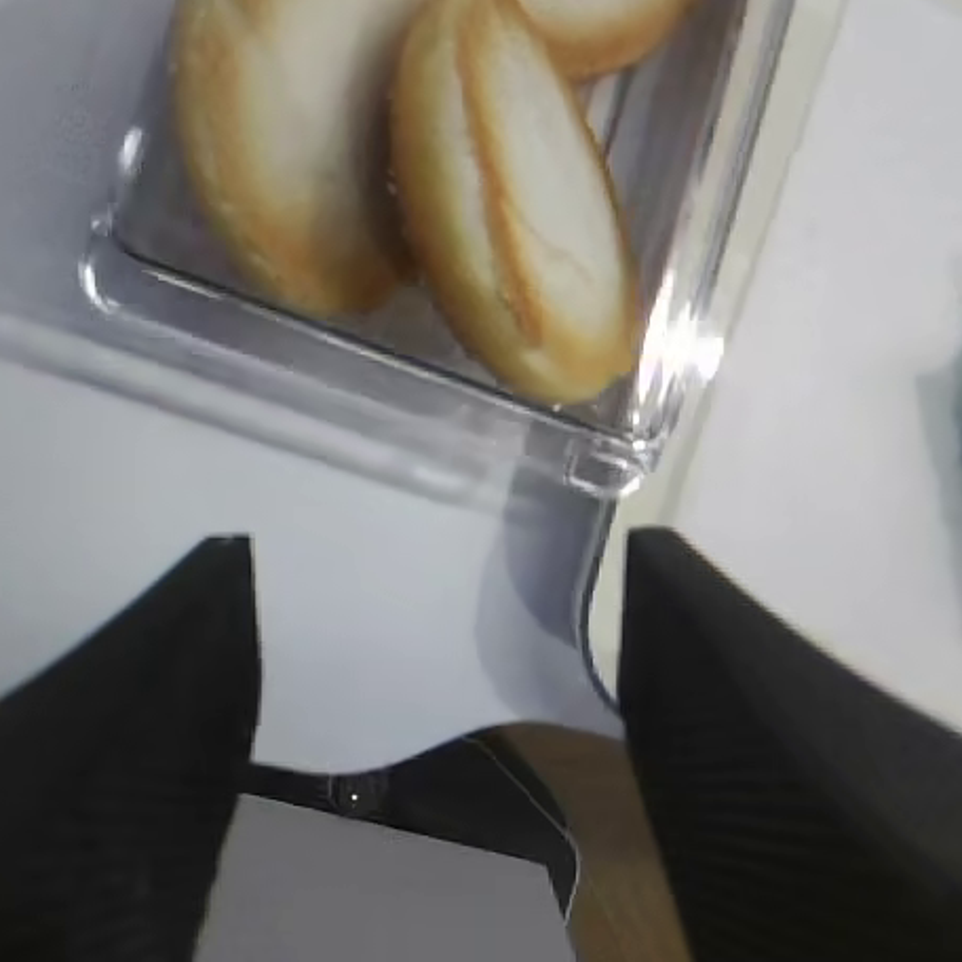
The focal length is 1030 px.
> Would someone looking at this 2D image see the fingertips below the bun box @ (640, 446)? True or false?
True
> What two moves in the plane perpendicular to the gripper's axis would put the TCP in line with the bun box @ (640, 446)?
0.049 metres to the right, 0.026 metres down
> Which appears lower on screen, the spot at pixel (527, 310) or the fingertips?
The fingertips
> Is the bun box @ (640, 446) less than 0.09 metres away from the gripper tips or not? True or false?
False
